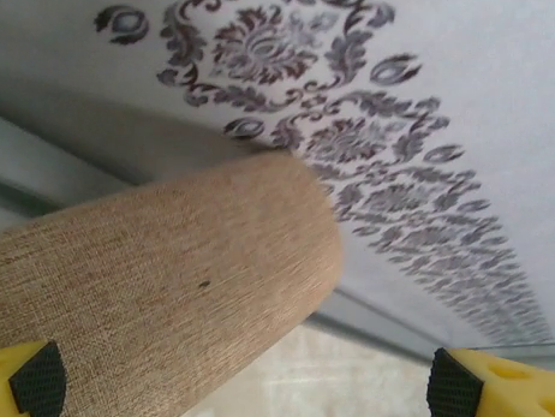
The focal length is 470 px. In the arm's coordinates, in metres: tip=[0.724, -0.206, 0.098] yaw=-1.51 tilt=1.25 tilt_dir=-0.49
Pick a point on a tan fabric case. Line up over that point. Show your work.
Tan fabric case: pixel (143, 278)
Where the gripper would land: (122, 380)
Gap right in the image ≈ 0.002 m
Gap up in the image ≈ 0.025 m
Image right, in the arm's axes = (cos(yaw), sin(yaw)) = (cos(-1.51), sin(-1.51)) = (0.061, -0.998)
Image up, in the arm's axes = (-sin(yaw), cos(yaw)) = (0.998, 0.061)
Move = gap right · image right + gap up · image up = 0.002 · (0.061, -0.998) + 0.025 · (0.998, 0.061) = (0.025, 0.000) m
Target = tip + move = (0.724, -0.206) + (0.025, 0.000) = (0.749, -0.206) m
Length of the move = √(0.025² + 0.000²) = 0.025 m
Already lined up (within 0.02 m)? 0.025 ≥ 0.02, so no
